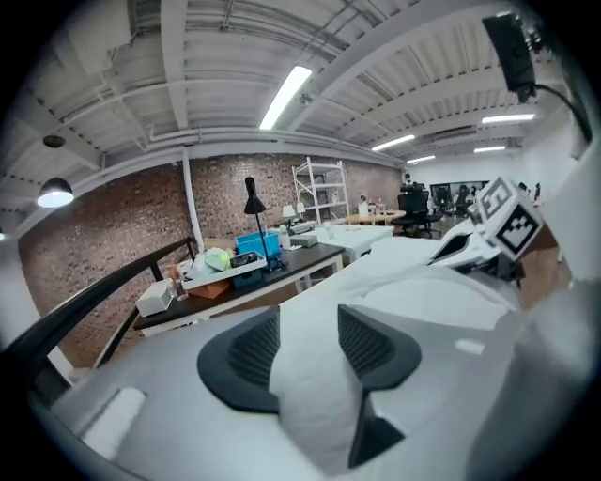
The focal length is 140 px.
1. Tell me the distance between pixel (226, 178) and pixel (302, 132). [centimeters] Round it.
179 cm
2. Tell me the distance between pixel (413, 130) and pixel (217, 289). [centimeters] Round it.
524 cm
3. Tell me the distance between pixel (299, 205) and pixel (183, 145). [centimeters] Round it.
248 cm
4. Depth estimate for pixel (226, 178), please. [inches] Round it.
93 in
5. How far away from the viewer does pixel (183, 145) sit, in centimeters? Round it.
185 cm
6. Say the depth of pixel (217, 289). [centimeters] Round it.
55 cm
